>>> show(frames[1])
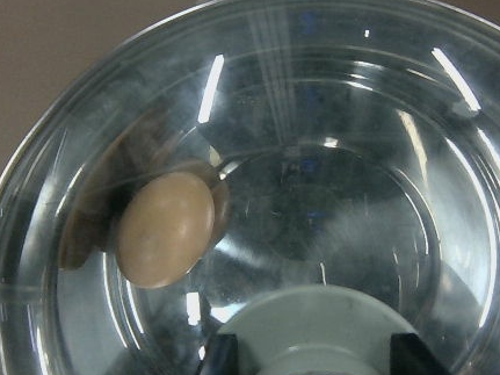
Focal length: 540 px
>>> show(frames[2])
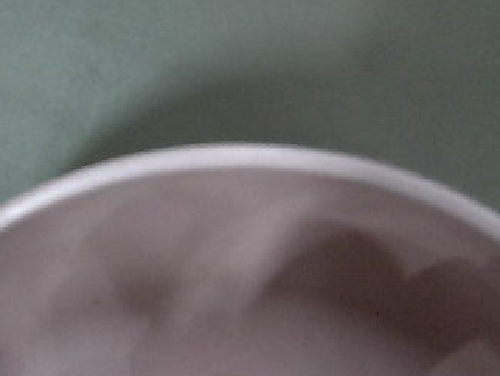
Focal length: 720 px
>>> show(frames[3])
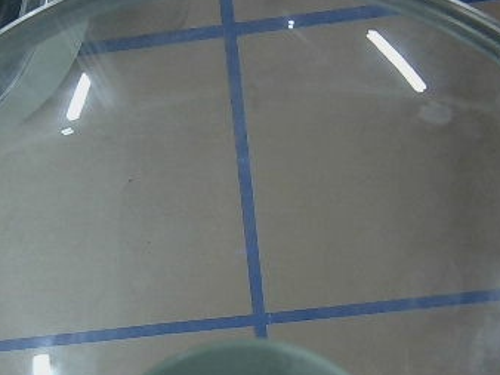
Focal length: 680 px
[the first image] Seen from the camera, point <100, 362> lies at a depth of 24.3 centimeters.
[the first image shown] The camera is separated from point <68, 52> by 31.6 centimeters.
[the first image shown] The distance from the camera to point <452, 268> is 26.2 centimeters.
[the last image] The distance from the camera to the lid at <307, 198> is 55.2 centimeters.
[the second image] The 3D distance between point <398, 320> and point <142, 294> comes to 5.3 centimeters.
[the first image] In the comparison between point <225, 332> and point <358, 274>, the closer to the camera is point <225, 332>.
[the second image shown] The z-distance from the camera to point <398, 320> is 15.1 centimeters.
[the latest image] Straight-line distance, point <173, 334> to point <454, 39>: 41.7 centimeters.
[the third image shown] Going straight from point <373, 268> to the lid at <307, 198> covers 8.1 centimeters.
